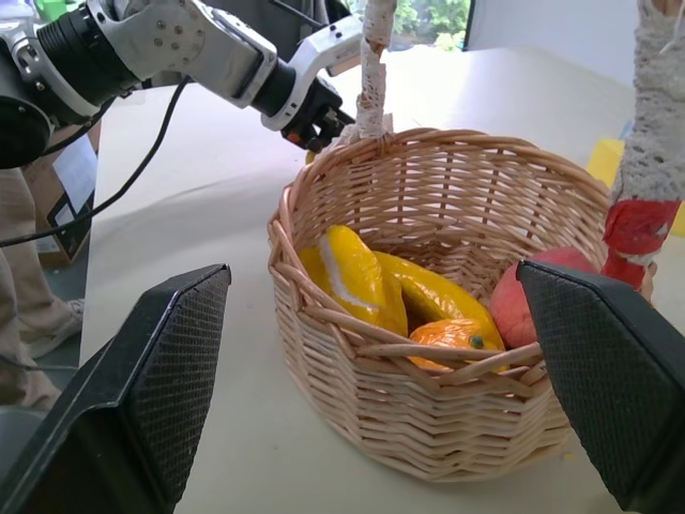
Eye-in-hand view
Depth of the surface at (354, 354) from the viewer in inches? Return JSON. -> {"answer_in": 6.3}
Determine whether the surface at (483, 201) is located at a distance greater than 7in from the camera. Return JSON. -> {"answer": true}
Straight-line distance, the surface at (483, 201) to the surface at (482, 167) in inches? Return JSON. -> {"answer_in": 1.0}
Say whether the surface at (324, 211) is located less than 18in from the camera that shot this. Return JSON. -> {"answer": true}
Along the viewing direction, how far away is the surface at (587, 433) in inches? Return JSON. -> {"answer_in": 3.0}
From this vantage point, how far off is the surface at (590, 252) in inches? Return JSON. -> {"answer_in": 9.2}
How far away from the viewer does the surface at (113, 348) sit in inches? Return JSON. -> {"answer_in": 2.5}
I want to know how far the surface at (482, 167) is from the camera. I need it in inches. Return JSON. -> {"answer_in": 11.0}
